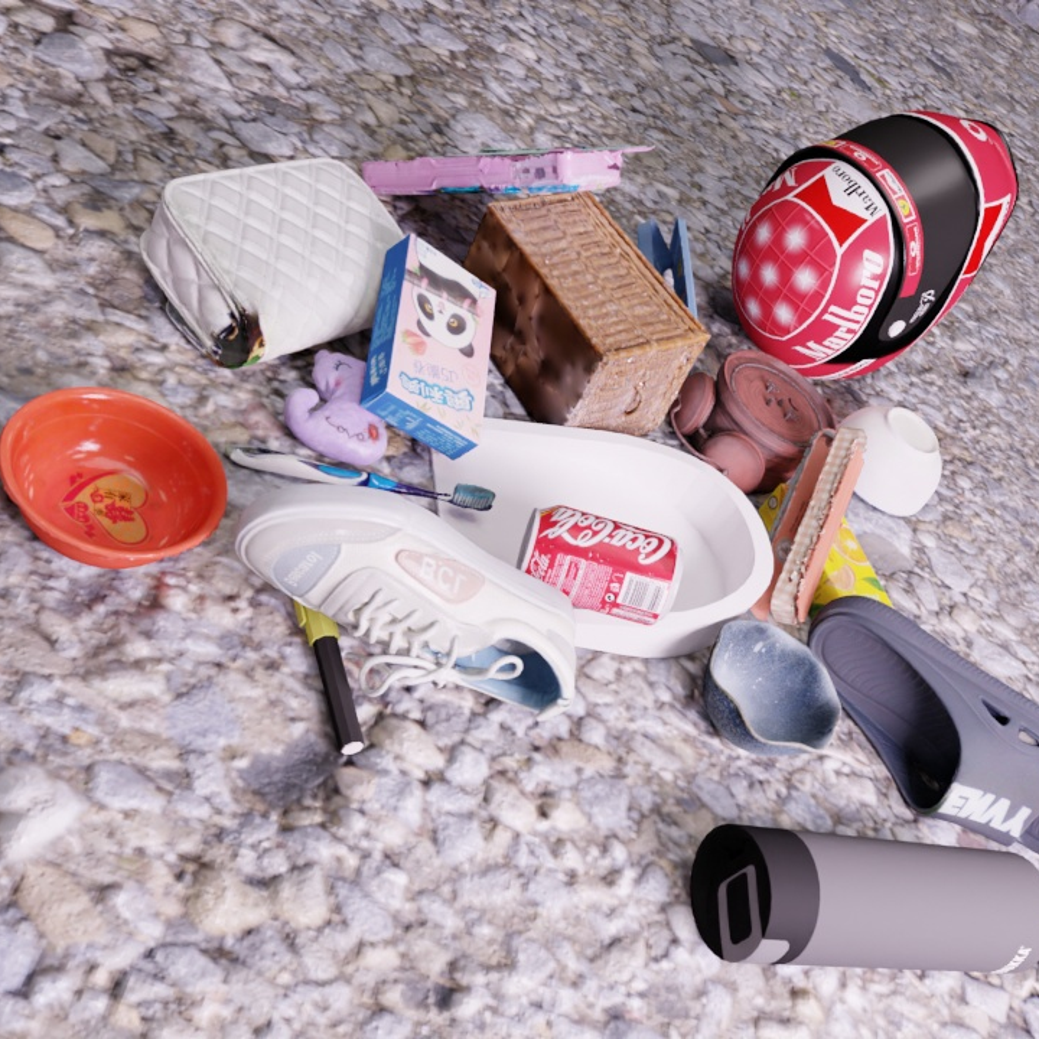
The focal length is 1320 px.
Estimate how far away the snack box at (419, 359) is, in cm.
97.7
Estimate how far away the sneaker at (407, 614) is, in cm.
80.3
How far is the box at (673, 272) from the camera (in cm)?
123.1
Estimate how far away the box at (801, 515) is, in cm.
107.4
